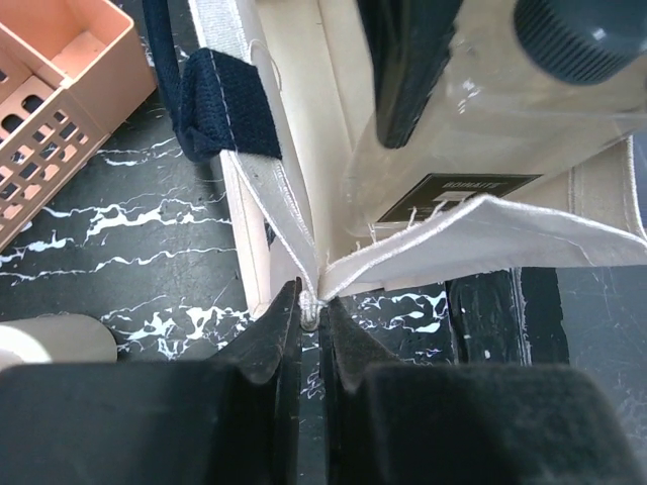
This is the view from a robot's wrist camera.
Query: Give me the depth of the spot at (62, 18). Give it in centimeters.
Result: 33.0 centimeters
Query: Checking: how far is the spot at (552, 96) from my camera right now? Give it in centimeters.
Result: 11.4 centimeters
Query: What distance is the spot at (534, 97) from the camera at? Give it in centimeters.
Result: 11.4 centimeters
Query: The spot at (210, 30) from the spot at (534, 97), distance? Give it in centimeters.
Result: 10.3 centimeters
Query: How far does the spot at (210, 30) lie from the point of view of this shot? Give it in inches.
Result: 5.1 inches
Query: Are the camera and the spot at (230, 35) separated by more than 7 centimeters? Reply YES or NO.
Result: YES
